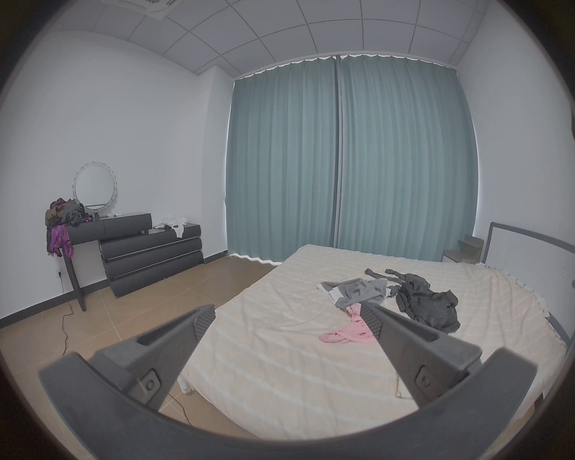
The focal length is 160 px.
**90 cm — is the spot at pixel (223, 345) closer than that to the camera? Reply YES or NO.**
YES

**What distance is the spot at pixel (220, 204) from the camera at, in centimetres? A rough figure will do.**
217 cm

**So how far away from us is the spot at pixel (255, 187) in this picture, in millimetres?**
2024 mm

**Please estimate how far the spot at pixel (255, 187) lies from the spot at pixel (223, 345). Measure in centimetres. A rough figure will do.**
189 cm

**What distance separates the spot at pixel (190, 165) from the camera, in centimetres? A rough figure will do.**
176 cm

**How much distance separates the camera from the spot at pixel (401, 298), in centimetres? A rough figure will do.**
61 cm

